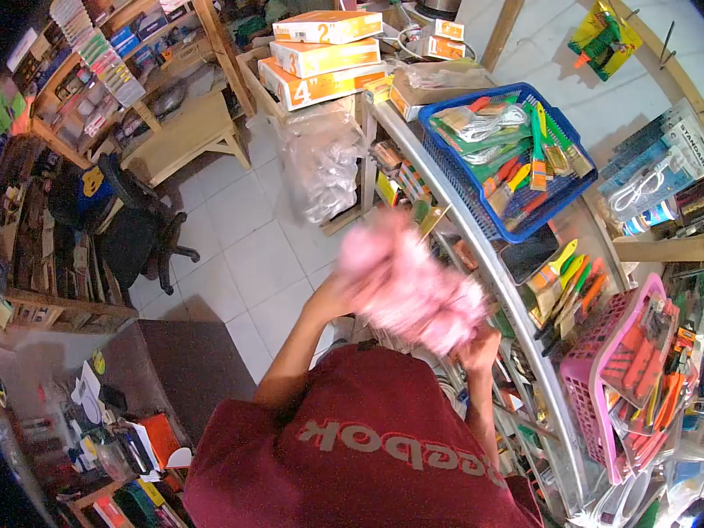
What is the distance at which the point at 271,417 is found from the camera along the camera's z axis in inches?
13.13

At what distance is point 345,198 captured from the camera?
2.643 feet

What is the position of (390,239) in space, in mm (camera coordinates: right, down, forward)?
(36, -22, 244)

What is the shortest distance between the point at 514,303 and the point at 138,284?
193.2cm

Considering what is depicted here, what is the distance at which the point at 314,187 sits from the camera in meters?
0.76

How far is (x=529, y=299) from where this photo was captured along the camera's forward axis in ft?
1.35

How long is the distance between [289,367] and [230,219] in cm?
149.1

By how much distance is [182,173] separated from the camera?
1.57 m

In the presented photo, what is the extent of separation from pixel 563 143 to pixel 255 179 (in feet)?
5.54

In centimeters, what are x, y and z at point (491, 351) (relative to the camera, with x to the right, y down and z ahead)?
(22.9, 14.5, 38.6)

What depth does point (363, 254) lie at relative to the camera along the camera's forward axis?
24.9 centimetres

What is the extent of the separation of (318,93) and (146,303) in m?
1.71

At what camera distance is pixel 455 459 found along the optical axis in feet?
0.67

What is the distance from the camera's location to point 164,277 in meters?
1.47

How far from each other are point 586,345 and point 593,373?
110 mm

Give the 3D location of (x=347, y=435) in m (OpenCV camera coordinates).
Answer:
(-0.007, 0.158, 0.212)

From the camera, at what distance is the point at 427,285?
0.26 m

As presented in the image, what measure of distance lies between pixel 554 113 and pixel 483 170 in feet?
0.89
